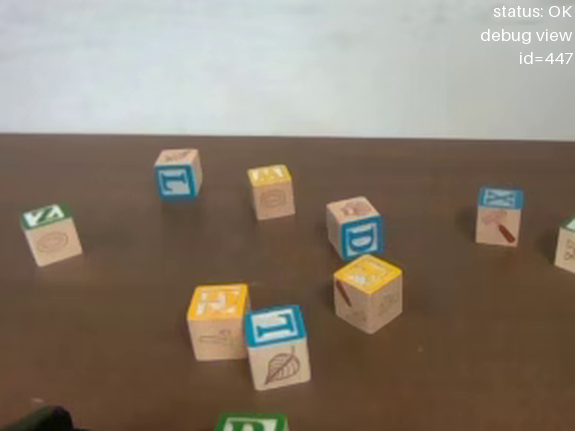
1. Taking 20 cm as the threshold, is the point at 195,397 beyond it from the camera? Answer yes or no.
Yes.
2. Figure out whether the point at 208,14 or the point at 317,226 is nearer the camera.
The point at 317,226.
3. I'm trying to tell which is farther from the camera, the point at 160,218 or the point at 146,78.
The point at 146,78.
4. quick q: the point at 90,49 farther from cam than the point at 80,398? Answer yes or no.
Yes.
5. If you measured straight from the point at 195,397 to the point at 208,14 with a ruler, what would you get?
37.9 cm.
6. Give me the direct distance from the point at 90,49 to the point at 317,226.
31.1 cm.
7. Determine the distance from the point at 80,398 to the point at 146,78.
37.3 cm.
